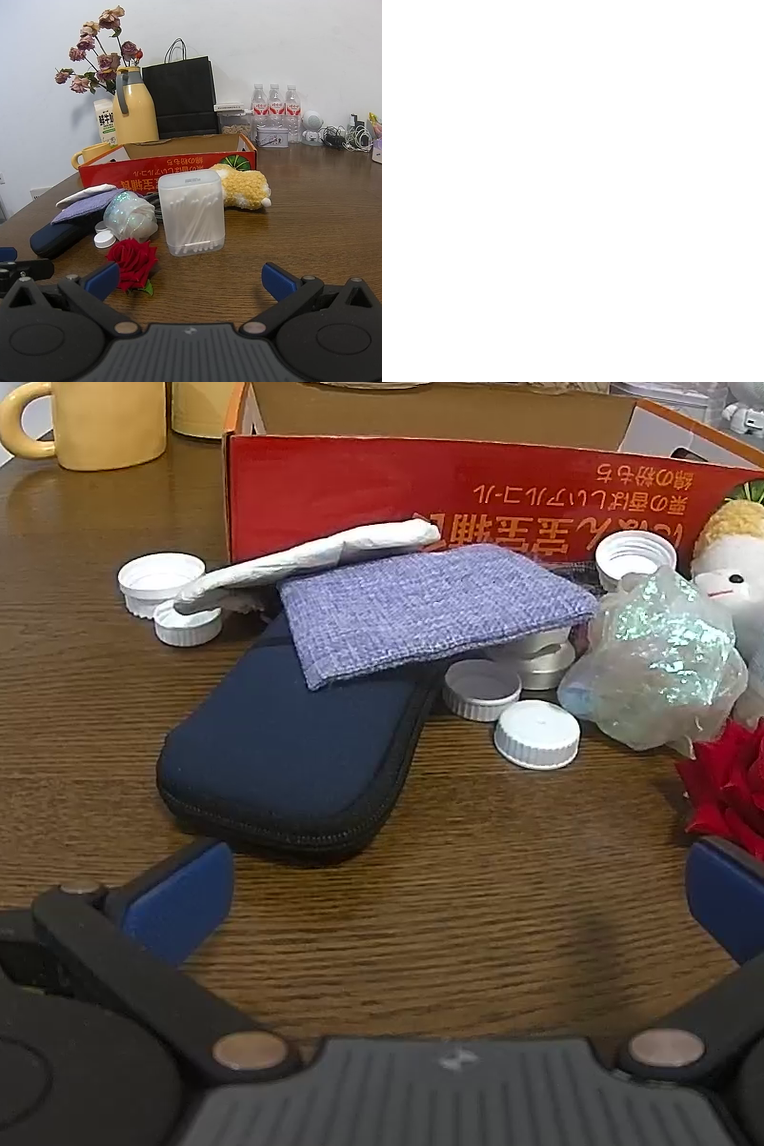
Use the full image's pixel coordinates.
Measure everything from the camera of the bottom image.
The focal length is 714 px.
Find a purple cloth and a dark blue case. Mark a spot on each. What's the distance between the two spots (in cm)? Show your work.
Purple cloth: pixel (432, 613), depth ~ 23.3 cm
Dark blue case: pixel (290, 752), depth ~ 19.5 cm
Offset across the image ~ 5.6 cm
Depth offset = 23.3 - 19.5 = 3.8 cm
Distance = sqrt(offset across the image**2 + depth offset**2) = sqrt(5.6**2 + 3.8**2) = 6.8 cm
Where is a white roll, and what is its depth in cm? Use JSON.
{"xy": [313, 561], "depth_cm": 27.1}
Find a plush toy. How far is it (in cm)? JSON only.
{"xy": [738, 566], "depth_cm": 30.7}
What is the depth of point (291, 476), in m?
0.32
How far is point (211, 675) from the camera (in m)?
0.27
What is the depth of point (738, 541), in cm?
32.4
